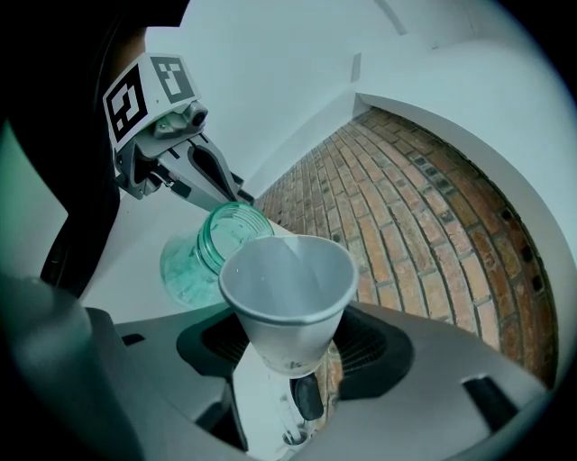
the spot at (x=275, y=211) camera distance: 0.966 m
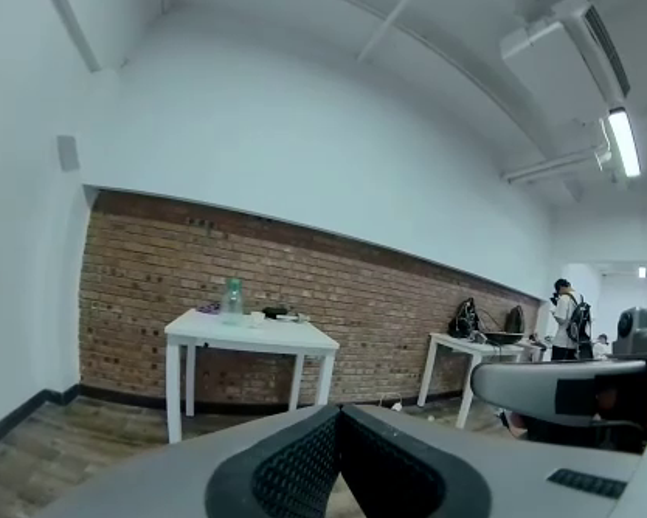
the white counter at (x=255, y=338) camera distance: 0.966 m
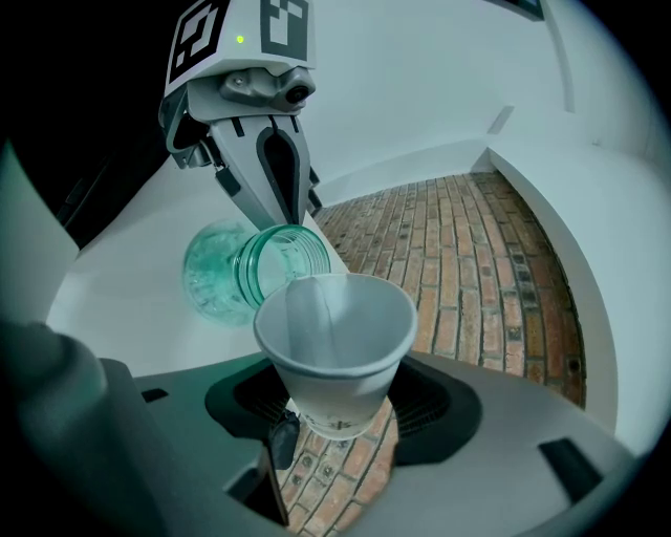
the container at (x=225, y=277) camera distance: 0.119 m
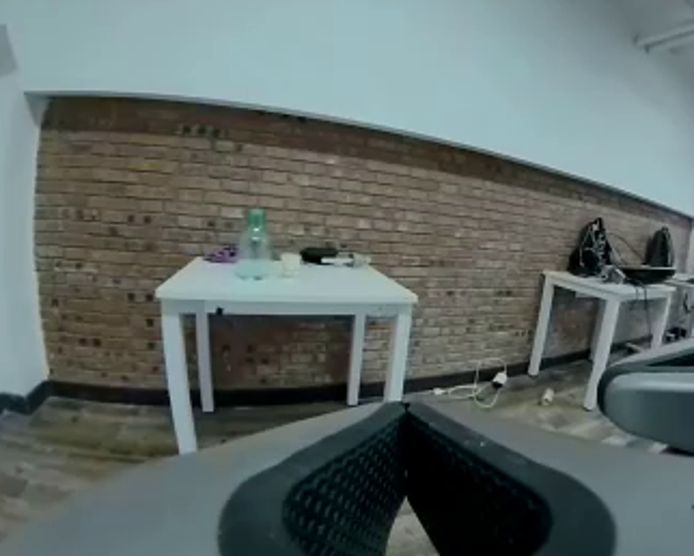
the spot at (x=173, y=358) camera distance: 0.958 m
